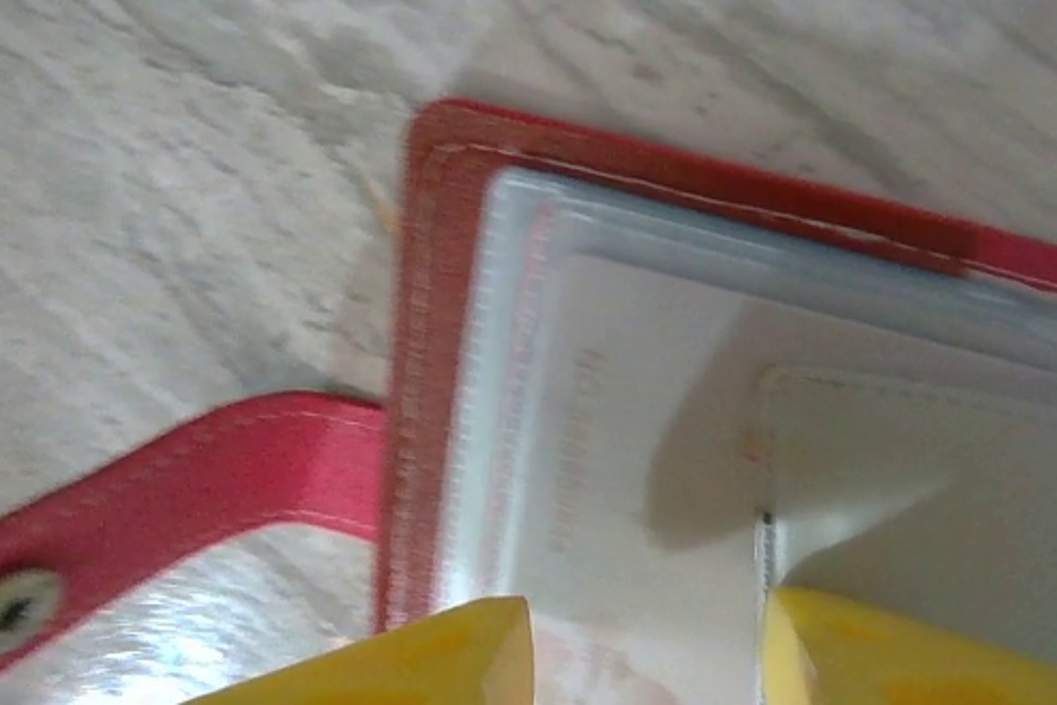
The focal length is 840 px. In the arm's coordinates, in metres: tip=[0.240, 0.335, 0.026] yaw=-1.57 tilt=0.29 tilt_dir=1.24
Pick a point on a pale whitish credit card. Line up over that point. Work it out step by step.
Pale whitish credit card: at (627, 538)
Where the gripper would land: (660, 609)
Offset right in the image ≈ -0.003 m
Offset up in the image ≈ 0.009 m
Image right, in the arm's axes = (cos(yaw), sin(yaw)) = (cos(-1.57), sin(-1.57)) = (0.001, -1.000)
Image up, in the arm's axes = (-sin(yaw), cos(yaw)) = (1.000, 0.001)
Move = offset right × image right + offset up × image up = -0.003 × (0.001, -1.000) + 0.009 × (1.000, 0.001) = (0.009, 0.003) m
Goal = tip + move = (0.240, 0.335) + (0.009, 0.003) = (0.249, 0.338) m
Length of the move = √(0.009² + 0.003²) = 0.009 m
Already lined up (within 0.02 m)? 0.009 < 0.02, so yes
